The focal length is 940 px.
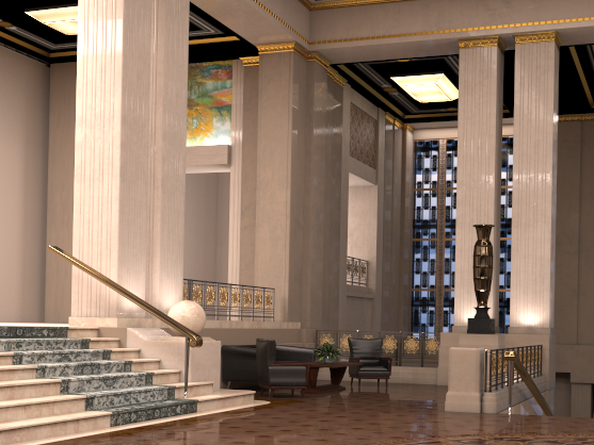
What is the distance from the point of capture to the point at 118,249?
40.5ft

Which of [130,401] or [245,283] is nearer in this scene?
[130,401]

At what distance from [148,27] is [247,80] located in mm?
6009

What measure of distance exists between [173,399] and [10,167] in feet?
32.2

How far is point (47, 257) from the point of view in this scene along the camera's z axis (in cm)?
1968

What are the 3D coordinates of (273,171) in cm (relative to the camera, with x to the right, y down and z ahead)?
(-44, -94, 1794)

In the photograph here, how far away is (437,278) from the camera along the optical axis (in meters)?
24.7

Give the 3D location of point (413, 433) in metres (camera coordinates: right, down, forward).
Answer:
(1.15, 2.09, 9.09)

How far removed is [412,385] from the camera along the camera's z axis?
16433 mm

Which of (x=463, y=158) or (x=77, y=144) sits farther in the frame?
(x=463, y=158)

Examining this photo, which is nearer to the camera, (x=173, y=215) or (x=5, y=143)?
(x=173, y=215)

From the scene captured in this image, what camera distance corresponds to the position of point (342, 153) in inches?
810

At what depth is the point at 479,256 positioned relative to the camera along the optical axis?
15571 millimetres

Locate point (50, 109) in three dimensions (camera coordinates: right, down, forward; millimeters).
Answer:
(-5090, -2320, 20014)

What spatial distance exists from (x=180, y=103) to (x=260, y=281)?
4.85 meters

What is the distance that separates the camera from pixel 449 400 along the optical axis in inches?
457

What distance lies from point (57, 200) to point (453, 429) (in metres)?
12.4

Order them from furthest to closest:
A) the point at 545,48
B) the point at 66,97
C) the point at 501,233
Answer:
1. the point at 501,233
2. the point at 66,97
3. the point at 545,48

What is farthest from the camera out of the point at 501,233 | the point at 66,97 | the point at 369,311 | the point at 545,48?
the point at 501,233

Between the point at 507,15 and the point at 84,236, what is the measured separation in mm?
8904

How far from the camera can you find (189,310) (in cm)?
1207

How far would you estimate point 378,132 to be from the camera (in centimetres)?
2305

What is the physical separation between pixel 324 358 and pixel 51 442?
7090 mm
